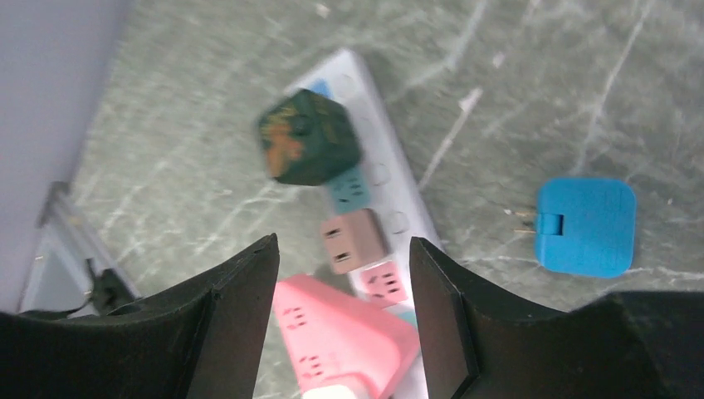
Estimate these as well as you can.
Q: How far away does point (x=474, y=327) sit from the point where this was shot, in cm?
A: It's roughly 6.6 cm from the lens.
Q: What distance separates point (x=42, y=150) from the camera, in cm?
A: The camera is 55.1 cm from point (x=42, y=150).
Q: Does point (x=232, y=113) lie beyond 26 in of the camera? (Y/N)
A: N.
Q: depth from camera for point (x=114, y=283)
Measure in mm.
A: About 511 mm.
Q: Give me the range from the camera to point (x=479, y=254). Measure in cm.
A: That's 28.6 cm.
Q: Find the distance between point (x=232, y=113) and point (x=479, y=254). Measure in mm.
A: 309 mm
